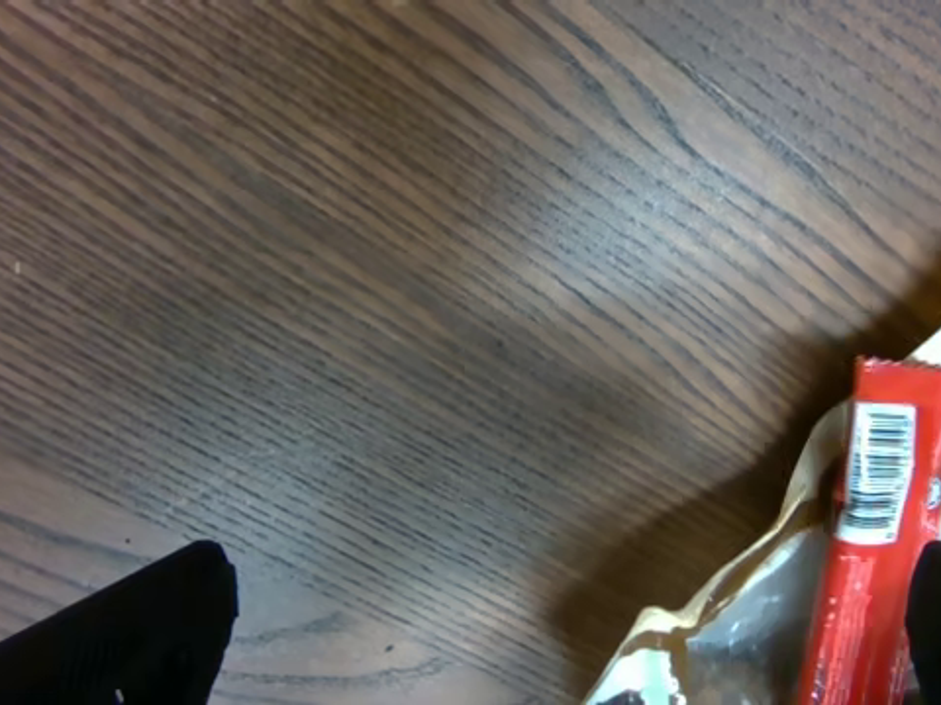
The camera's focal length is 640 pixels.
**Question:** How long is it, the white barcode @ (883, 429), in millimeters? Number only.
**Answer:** 33

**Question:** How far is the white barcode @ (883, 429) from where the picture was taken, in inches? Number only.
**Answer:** 5.6

